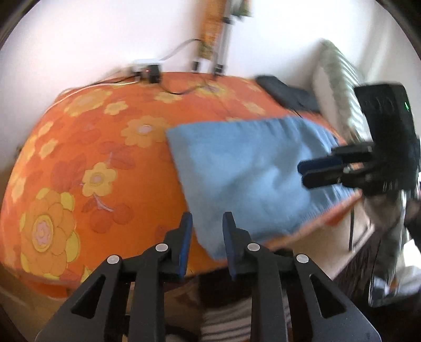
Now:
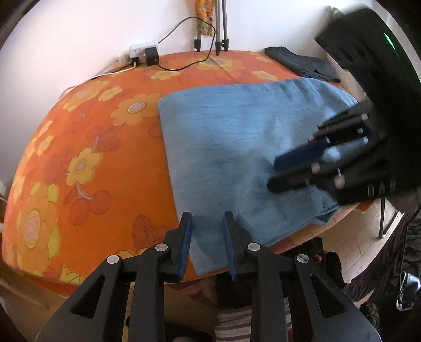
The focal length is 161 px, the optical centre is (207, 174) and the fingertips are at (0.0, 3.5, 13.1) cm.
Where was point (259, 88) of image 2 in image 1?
[249, 126]
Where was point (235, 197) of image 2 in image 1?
[232, 210]
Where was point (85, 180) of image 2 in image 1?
[104, 193]
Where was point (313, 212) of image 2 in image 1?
[284, 226]
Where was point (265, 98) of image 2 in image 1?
[253, 135]
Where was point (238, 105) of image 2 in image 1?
[232, 140]
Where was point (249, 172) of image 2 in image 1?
[240, 194]
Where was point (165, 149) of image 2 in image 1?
[177, 173]
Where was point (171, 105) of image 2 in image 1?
[181, 137]
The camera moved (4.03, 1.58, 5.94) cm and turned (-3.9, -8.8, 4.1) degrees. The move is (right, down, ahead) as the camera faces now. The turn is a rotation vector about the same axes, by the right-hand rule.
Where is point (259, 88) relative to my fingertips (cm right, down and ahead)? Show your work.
Match in image 1: (249, 126)
Lens distortion: too large to triangulate
Depth ≈ 24.4 cm
Right of the camera ≈ 9.1 cm
Down from the camera ≈ -15.1 cm
From the fingertips = (right, down, depth) - fingertips = (9.1, -15.1, 24.4) - (0.0, 3.5, 13.1) = (9.1, -18.6, 11.3) cm
Between the fingers? no
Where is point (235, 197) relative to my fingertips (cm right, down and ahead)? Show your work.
Match in image 1: (232, 210)
Lens distortion: small
Corrected for the turn = (232, 210) rotated by (3.9, 8.8, -4.1) degrees = (260, 197)
Shift in x = 260 - 235 = 25 px
Pixels from centre = 260 - 207 = 53 px
Depth = (focal length · move right - pixels from centre · move ahead) / shift = (161 · 4.03 - 53 · 5.94) / 25 = (648.83 - 314.82) / 25 = 334.01 / 25 = 13.4 cm
Right of the camera = (x - centre x) · depth / focal length = (235 - 207) · 13.4 / 161 = 2.3 cm
Down from the camera = (y - centre y) · depth / focal length = (197 - 174) · 13.4 / 161 = 1.9 cm
From the fingertips = (right, down, depth) - fingertips = (2.3, 1.9, 13.4) - (0.0, 3.5, 13.1) = (2.3, -1.6, 0.3) cm
Between the fingers? maybe
